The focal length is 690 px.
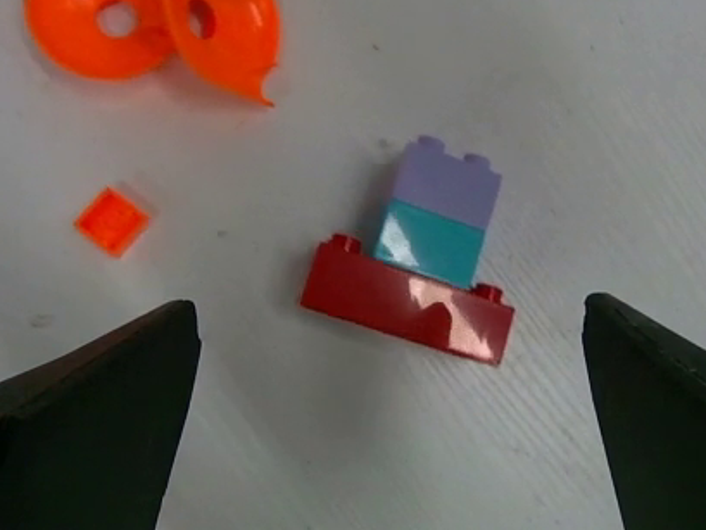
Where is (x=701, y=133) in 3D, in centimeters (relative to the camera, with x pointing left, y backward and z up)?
(-13.7, -25.4, 5.1)

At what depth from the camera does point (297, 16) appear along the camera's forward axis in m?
0.236

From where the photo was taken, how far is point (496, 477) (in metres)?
0.236

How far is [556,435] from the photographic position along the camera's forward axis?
0.787 feet

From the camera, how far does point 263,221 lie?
0.231 meters

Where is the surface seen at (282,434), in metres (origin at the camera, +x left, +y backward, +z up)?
(0.023, -0.228, -0.055)

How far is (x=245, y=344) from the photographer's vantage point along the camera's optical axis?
8.99 inches

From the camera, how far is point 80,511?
103 mm

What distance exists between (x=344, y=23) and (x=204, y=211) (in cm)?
8.2

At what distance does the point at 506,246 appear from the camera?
24.1 cm

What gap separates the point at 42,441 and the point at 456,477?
0.553 feet

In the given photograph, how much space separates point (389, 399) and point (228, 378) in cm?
5.3

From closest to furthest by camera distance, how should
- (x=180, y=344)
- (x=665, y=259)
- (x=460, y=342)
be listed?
(x=180, y=344)
(x=460, y=342)
(x=665, y=259)

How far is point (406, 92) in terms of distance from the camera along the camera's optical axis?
0.240 meters

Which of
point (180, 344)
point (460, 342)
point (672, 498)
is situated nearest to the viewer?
point (672, 498)

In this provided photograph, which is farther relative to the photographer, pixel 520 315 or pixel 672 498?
pixel 520 315

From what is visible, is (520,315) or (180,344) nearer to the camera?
(180,344)

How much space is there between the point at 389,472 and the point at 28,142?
0.158m

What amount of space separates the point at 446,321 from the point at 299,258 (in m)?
0.056

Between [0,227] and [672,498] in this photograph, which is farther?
[0,227]

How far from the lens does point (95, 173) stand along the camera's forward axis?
0.225 metres

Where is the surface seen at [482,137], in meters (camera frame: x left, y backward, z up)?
(-0.047, -0.242, 0.046)

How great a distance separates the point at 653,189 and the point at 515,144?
0.058 meters
